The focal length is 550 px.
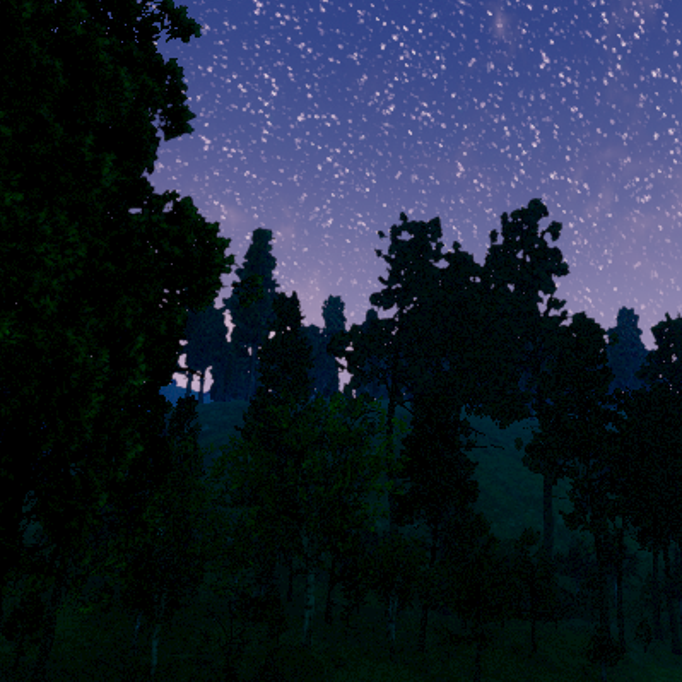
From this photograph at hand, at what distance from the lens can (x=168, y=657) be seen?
4888 centimetres

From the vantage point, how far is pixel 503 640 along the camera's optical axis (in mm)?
57081

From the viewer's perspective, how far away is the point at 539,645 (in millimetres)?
56774

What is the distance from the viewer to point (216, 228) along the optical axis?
1808 cm

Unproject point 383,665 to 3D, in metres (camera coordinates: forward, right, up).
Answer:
(48.53, 3.94, -27.62)

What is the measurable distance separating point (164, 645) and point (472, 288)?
53.9 metres

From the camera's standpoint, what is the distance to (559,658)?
54304 millimetres

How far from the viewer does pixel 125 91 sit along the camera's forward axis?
12.7 meters

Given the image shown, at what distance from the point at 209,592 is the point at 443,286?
5286 centimetres

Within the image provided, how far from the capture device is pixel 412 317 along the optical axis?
7368cm

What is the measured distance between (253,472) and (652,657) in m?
50.3

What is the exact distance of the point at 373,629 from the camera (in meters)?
58.9

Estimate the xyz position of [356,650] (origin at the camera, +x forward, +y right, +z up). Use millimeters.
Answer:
(50573, 1660, -27342)

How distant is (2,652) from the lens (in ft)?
160

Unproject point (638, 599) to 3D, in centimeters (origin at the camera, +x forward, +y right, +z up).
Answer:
(7850, 4339, -3701)
